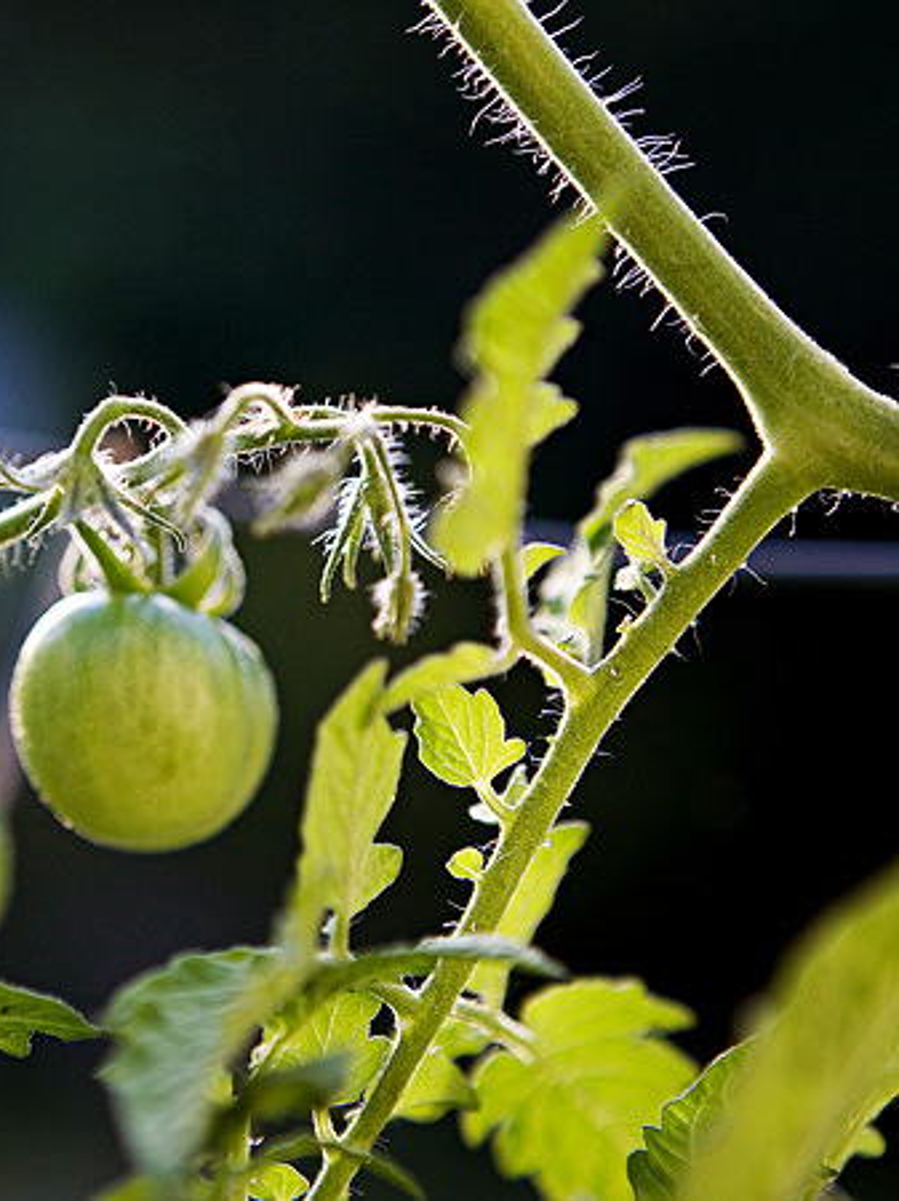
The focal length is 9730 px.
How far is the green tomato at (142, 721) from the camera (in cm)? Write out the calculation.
Edges: (10, 721), (278, 721)
Physical span ≈ 2.9 cm
Span in pixels = 278 − 10 = 268 px
Depth = focal length × physical span ÷ span in pixels = 9730 × 2.9 ÷ 268 = 105.3 cm
